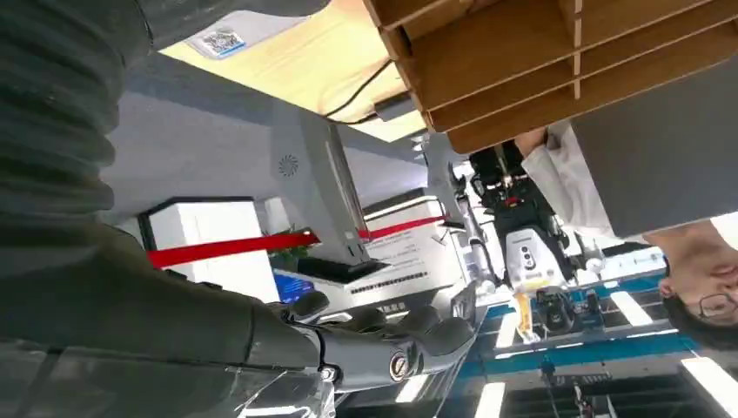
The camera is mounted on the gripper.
Q1. Depth to point (x=721, y=42), please. Measure in meters.
A1. 0.247

Q2. What's the distance to point (x=600, y=97) from the camera position (meters)?
A2. 0.271

Q3. Along the viewing direction, how far away is point (x=506, y=120) (meters)?
A3. 0.294

Q4. Of point (x=656, y=61) and point (x=694, y=204), which lies nearer to the camera?
A4. point (x=656, y=61)

Q5. Find the distance between point (x=707, y=46) and the camera. Measure in meters.
A5. 0.250

Q6. how far is it point (x=694, y=204) to point (x=506, y=120)
Measure in meters.
A6. 0.193

